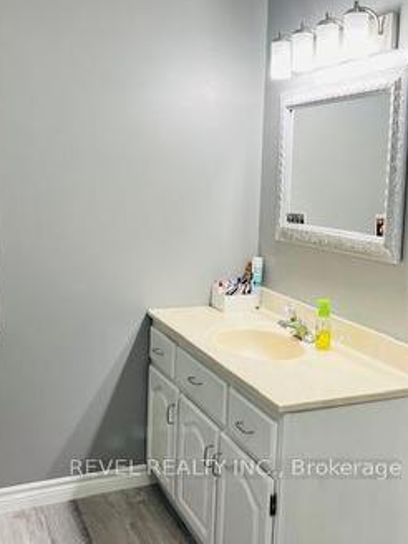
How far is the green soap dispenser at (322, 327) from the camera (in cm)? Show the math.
Endpoints: (322, 299), (322, 350)
Physical size: about 19.3 cm
Size in pixels = 350 - 299 = 51 px
Focal length: about 600 px
Distance from the camera = focal length * physical size / size in pixels = 600 * 19.3 / 51 = 227.1 cm
